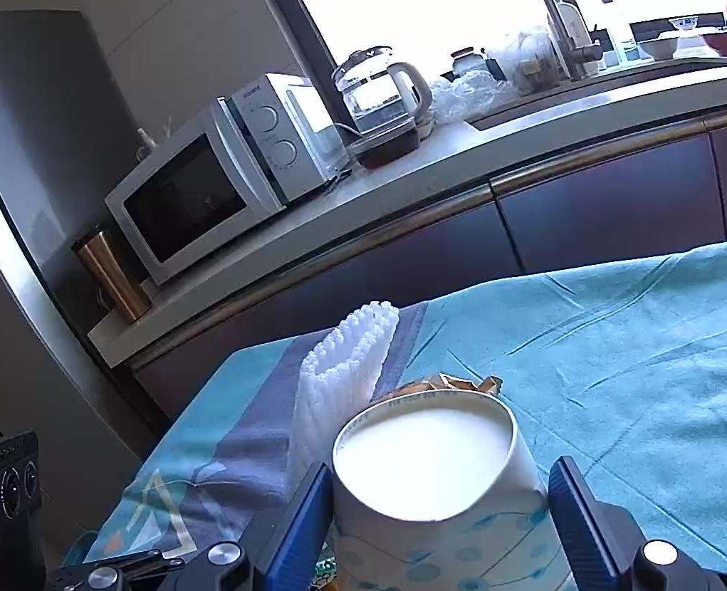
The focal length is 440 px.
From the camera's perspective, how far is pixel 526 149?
51.6 centimetres

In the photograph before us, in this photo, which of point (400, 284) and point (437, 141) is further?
point (437, 141)

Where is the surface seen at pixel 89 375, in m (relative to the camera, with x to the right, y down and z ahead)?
(-0.544, 0.129, 0.726)

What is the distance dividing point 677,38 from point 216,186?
1147 millimetres

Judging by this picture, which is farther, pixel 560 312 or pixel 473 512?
pixel 560 312

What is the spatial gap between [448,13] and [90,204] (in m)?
1.026

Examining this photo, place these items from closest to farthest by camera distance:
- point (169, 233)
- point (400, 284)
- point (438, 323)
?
point (438, 323) → point (400, 284) → point (169, 233)

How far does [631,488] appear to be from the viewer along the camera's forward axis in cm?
14.9

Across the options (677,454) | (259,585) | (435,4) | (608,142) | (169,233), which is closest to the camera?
(259,585)

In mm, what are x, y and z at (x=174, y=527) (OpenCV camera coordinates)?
(-161, 176, 294)

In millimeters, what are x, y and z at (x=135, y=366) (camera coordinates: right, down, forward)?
(-451, 119, 767)

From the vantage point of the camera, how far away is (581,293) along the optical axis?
11.00 inches

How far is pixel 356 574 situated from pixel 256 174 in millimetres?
734

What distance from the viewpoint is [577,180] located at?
51.8 cm

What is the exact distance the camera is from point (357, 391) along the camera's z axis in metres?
0.195

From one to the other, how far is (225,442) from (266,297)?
32.5 centimetres

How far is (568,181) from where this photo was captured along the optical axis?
20.53 inches

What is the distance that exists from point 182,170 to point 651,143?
80.0 cm

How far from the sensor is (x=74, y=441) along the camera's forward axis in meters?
0.761

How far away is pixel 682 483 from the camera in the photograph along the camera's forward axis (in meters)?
0.135

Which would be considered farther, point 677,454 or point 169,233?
point 169,233

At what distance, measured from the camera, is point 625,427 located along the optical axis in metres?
0.178

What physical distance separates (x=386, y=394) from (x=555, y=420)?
12.8 centimetres
